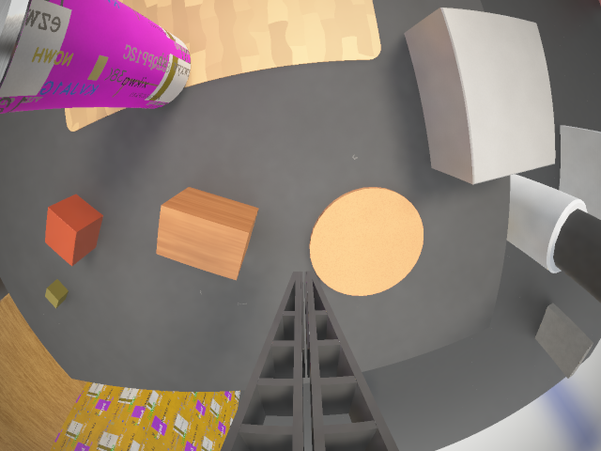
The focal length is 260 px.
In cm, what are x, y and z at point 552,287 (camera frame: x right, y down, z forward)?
(192.7, 47.0, 127.9)

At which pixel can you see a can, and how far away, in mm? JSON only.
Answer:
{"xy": [90, 60], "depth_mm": 56}

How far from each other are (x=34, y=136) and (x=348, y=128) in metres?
0.288

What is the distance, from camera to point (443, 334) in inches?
9.31

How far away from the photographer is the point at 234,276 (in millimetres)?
149

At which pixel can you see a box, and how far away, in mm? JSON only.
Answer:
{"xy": [483, 93], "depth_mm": 103}

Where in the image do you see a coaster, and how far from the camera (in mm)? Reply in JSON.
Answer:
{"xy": [366, 241], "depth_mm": 186}

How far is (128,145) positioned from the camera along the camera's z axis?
15.7cm

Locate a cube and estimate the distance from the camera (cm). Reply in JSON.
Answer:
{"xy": [72, 228], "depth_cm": 14.2}

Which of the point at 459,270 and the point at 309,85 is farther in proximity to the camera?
the point at 459,270

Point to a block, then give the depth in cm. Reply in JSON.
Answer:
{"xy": [206, 231], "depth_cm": 13.8}

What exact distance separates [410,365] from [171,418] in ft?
4.656

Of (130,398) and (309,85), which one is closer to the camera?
(309,85)

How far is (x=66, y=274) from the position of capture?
0.199 meters

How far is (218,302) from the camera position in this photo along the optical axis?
20.9cm

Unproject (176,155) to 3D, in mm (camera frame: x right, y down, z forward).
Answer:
(-87, -49, 163)

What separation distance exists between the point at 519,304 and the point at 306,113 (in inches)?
79.14

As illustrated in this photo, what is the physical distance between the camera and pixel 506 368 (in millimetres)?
1625

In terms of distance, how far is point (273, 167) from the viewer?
169 millimetres

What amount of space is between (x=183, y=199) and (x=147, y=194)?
5.0 centimetres

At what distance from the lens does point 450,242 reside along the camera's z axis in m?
0.194
